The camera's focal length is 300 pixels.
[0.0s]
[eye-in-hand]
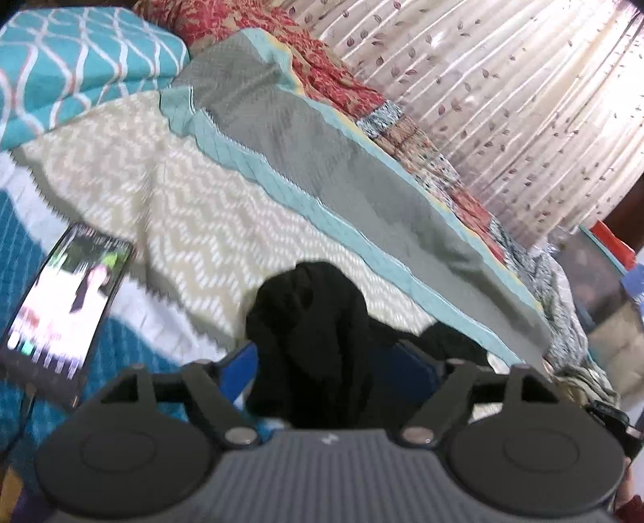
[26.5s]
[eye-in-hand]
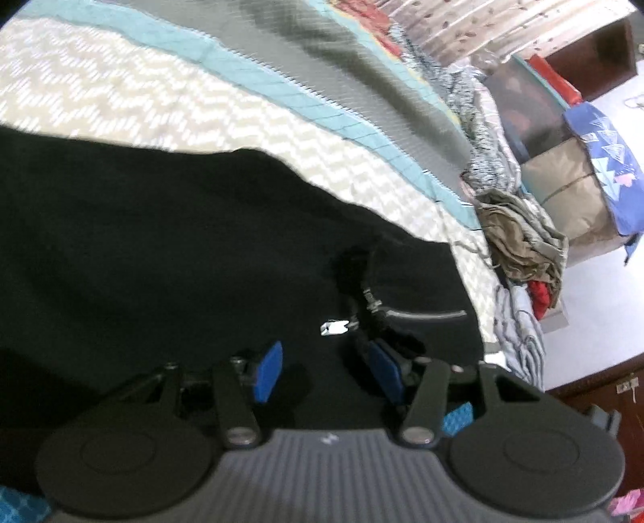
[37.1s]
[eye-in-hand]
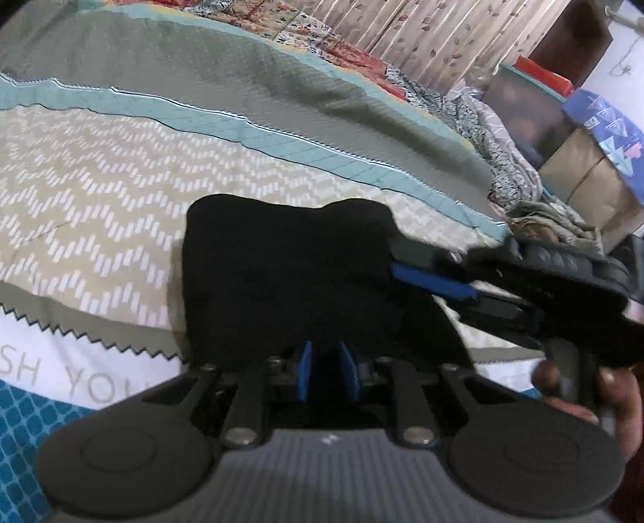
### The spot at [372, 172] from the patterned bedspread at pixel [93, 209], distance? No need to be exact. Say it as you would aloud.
Four hundred eleven millimetres

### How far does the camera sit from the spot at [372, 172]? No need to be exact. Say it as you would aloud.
Four hundred seventy-three millimetres

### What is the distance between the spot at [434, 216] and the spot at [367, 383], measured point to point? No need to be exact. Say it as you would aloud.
Four hundred twenty-five millimetres

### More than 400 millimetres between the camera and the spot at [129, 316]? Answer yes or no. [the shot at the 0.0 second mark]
No

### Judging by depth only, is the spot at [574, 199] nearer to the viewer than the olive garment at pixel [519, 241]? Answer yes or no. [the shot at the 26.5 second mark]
No

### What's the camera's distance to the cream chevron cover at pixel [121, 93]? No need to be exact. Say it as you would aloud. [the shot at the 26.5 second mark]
One hundred seventy-four millimetres

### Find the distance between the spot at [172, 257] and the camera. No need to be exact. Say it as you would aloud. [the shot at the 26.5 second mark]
One hundred sixty-six millimetres

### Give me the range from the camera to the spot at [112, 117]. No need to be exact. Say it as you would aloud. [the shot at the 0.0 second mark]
Three hundred nine millimetres

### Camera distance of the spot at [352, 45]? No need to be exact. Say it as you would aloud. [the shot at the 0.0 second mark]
One thousand nineteen millimetres

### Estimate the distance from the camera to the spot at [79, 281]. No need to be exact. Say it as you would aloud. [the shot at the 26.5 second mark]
One hundred twenty-one millimetres

